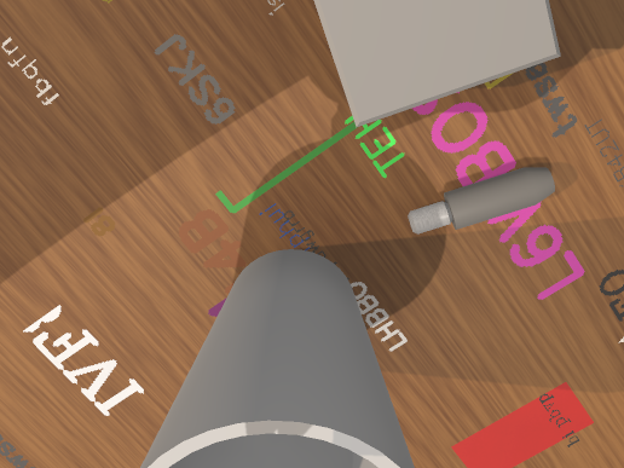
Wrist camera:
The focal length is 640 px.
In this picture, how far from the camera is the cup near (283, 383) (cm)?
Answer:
13.5cm
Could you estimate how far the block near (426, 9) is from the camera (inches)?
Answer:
5.9in
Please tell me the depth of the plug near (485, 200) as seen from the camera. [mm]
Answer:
208mm
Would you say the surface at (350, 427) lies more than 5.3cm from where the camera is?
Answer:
Yes
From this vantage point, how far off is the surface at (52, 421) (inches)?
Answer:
10.0in
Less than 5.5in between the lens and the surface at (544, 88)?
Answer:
No
